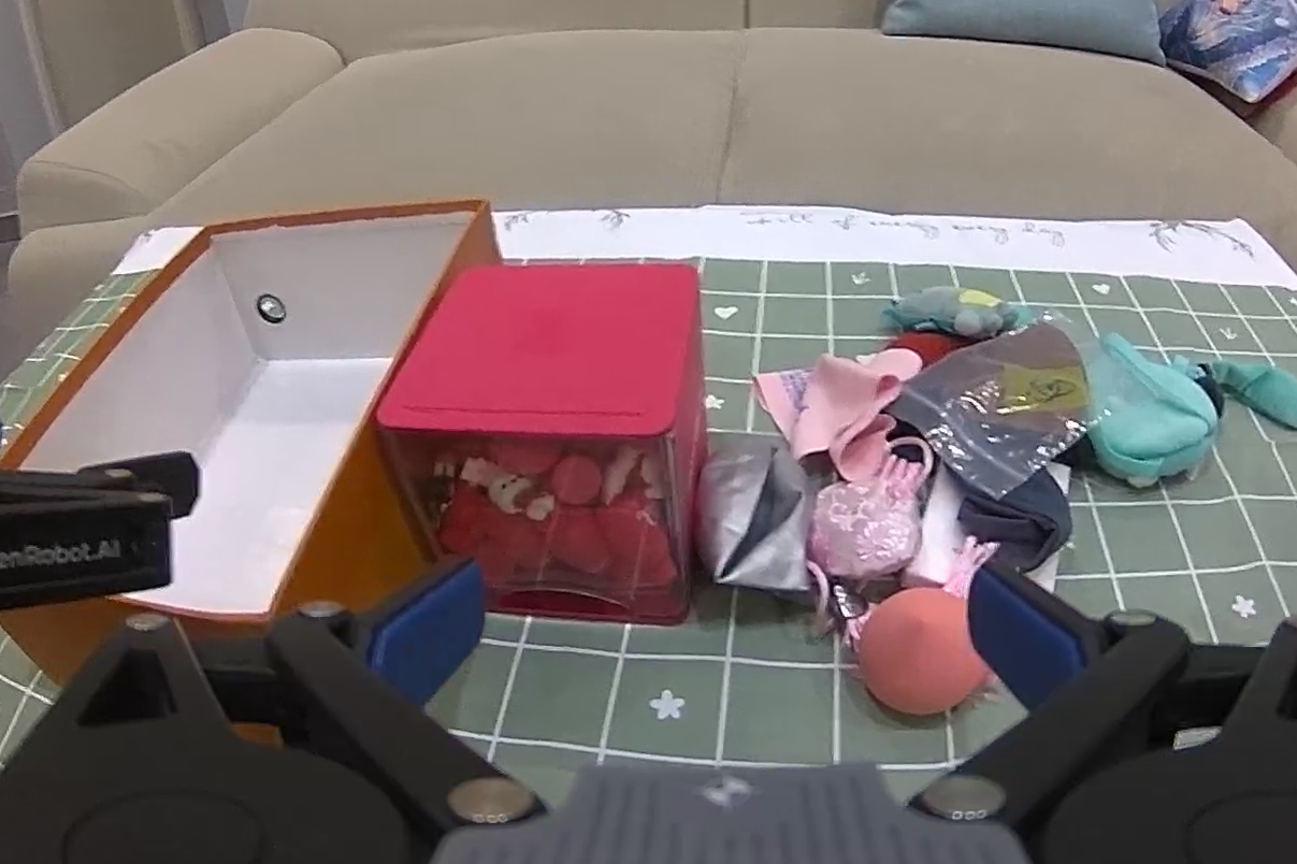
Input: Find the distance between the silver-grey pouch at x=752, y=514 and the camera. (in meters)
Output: Approximately 0.350m.
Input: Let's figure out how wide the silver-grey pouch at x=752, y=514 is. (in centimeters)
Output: The silver-grey pouch at x=752, y=514: about 4.9cm.
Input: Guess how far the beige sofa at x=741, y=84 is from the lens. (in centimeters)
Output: It's 93.3cm away.
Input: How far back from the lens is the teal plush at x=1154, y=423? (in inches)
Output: The depth is 15.8in.
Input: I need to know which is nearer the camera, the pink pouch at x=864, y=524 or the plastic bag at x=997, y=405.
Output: The pink pouch, by the look of it.
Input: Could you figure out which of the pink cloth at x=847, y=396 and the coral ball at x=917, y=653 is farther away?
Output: The pink cloth lies farther out.
